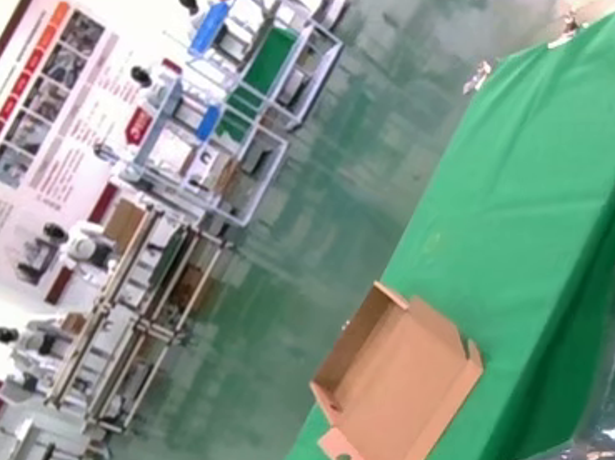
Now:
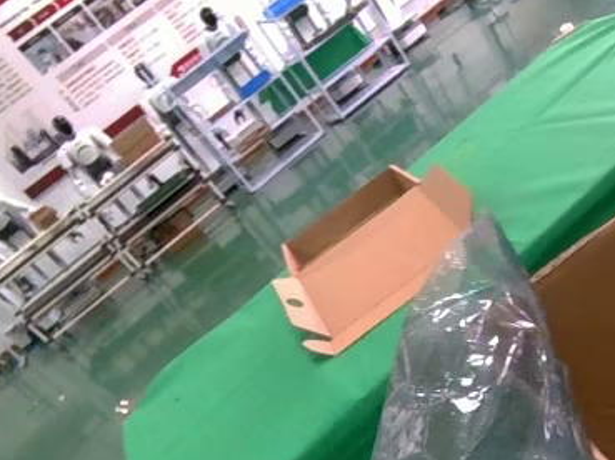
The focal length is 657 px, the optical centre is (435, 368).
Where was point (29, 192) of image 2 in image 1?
[49, 300]
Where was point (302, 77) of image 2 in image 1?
[247, 98]
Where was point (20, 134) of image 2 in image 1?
[20, 250]
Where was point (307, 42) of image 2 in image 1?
[239, 61]
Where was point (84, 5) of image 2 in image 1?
[25, 108]
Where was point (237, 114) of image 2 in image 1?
[202, 156]
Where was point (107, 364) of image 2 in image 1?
[181, 429]
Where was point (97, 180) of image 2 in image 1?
[104, 268]
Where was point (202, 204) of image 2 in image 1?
[203, 253]
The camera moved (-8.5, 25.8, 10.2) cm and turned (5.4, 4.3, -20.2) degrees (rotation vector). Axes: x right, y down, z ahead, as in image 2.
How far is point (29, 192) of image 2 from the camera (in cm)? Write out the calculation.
Match in image 1: (49, 300)
Lens distortion: too large to triangulate
Depth by eye ≈ 716.0 cm
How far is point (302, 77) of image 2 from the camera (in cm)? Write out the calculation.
Match in image 1: (247, 98)
Lens distortion: small
Corrected for the turn = (247, 98) rotated by (-5.4, -4.3, 20.2) degrees = (295, 107)
Shift in y = 107 - 77 = 30 px
Pixels from centre = 107 - 368 = -261 px
Depth = (focal length × move down - pixels from centre × move ahead) / shift = (657 × 25.8 - (-261) × 10.2) / 30 = (16950.6 - (-2662.2)) / 30 = 19612.8 / 30 = 653.8 cm
